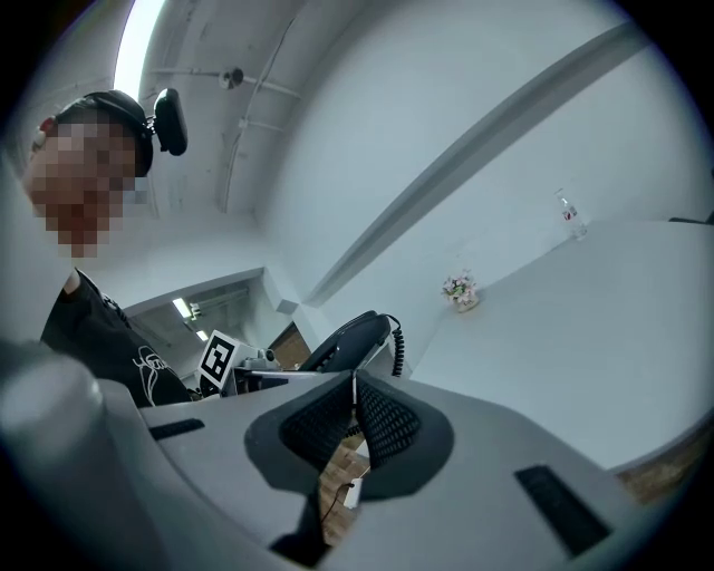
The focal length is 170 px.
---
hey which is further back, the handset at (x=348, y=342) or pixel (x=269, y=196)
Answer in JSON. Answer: {"estimate": "pixel (x=269, y=196)"}
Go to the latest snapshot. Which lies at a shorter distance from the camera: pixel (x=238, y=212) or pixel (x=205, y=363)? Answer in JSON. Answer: {"estimate": "pixel (x=205, y=363)"}
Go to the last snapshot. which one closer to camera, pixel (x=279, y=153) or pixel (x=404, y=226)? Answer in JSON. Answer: {"estimate": "pixel (x=404, y=226)"}
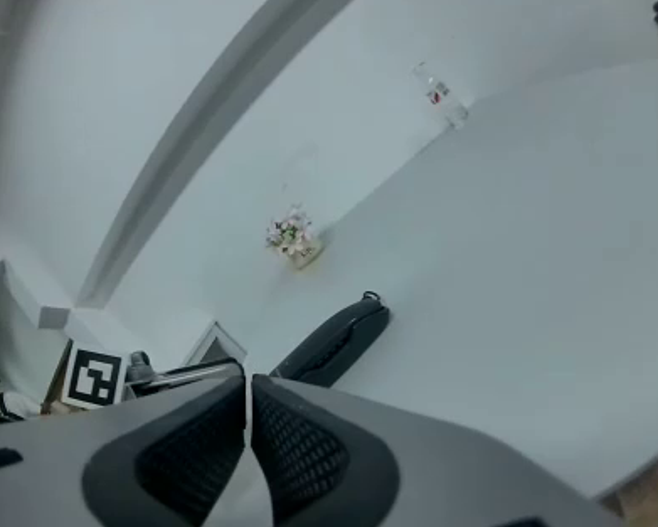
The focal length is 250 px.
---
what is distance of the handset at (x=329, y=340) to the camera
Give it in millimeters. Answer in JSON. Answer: {"estimate_mm": 328}
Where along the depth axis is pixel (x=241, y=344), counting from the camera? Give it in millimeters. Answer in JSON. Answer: {"estimate_mm": 1325}
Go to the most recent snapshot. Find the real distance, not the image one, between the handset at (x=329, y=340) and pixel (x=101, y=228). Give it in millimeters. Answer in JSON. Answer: {"estimate_mm": 1304}
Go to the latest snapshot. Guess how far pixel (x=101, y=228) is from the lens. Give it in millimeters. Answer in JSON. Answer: {"estimate_mm": 934}
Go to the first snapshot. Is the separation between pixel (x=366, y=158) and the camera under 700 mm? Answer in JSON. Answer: {"estimate": false}
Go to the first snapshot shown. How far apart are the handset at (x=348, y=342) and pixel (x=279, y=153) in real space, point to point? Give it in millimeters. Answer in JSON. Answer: {"estimate_mm": 2324}
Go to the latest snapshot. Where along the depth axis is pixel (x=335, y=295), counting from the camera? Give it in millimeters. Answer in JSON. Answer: {"estimate_mm": 563}
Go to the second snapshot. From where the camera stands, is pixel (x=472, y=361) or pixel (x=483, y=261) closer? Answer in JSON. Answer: {"estimate": "pixel (x=472, y=361)"}
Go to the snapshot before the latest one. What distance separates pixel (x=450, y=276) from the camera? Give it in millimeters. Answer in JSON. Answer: {"estimate_mm": 996}
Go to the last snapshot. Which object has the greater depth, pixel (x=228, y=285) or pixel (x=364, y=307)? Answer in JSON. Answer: {"estimate": "pixel (x=228, y=285)"}
